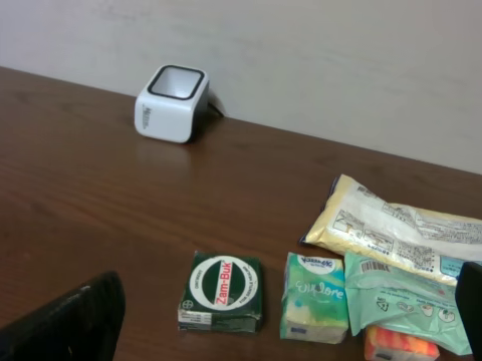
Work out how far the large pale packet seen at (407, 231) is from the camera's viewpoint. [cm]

35.0

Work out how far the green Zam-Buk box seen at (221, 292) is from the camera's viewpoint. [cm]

25.5

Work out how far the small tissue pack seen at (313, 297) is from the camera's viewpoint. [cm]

26.2

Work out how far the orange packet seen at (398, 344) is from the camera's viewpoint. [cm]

23.7

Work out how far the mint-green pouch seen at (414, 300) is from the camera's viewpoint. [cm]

24.5

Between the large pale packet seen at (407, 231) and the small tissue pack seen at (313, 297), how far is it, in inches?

5.7

